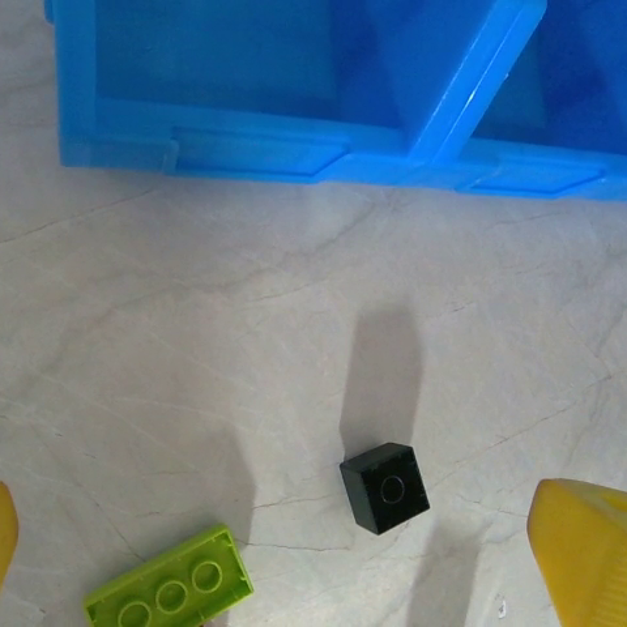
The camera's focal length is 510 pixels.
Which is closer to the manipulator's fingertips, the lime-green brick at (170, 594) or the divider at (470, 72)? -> the lime-green brick
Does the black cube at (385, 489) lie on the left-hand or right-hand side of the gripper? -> right
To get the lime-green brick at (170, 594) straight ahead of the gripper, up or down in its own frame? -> down
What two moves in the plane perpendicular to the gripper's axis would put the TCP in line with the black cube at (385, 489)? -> 5.5 cm right, then 10.5 cm down
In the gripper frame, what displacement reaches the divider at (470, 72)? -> 7.7 cm right, then 7.0 cm up, then 14.6 cm forward
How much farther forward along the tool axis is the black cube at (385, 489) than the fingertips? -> 11.0 cm
